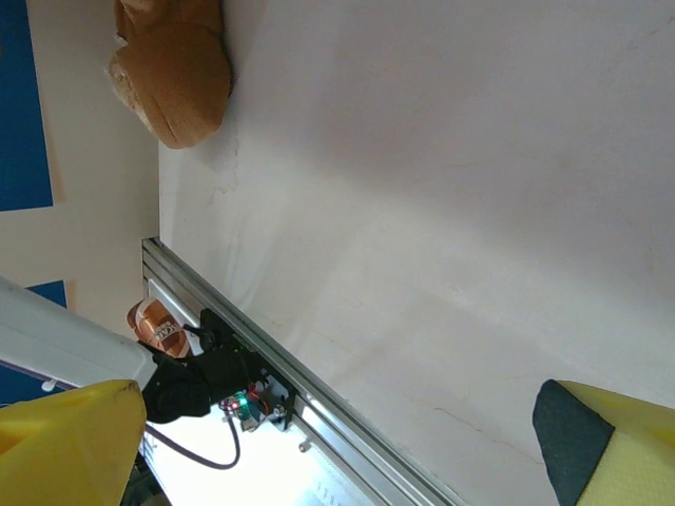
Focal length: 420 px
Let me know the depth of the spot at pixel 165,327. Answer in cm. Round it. ~63 centimeters
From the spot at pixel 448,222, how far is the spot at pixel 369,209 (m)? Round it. ~0.07 meters
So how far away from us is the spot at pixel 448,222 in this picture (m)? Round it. ~0.29 meters
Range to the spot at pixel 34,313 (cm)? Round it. ~35 centimeters
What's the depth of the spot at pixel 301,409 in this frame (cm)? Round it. ~48 centimeters
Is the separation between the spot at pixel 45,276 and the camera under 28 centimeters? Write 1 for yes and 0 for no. 0
